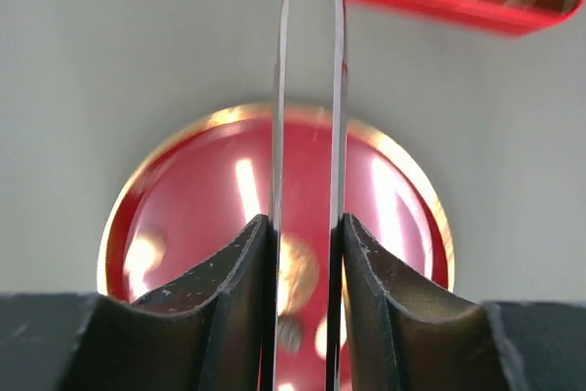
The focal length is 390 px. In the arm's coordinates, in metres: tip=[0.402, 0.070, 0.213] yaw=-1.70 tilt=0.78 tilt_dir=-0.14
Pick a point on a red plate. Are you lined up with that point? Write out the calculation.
Red plate: pixel (200, 186)
Going straight down, the gripper lands at: (305, 173)
Offset right in the picture ≈ -0.092 m
Offset up in the picture ≈ -0.012 m
Picture right, in the arm's axes = (cos(yaw), sin(yaw)) = (cos(-1.70), sin(-1.70)) = (-0.129, -0.992)
Picture up, in the arm's axes = (-sin(yaw), cos(yaw)) = (0.992, -0.129)
Move = offset right × picture right + offset up × picture up = -0.092 × (-0.129, -0.992) + (-0.012) × (0.992, -0.129) = (0.000, 0.093) m
New position = tip + move = (0.402, 0.070) + (0.000, 0.093) = (0.402, 0.163) m
Distance to move = √(0.000² + 0.093²) = 0.093 m
Lined up (within 0.02 m)? 0.093 ≥ 0.02, so no
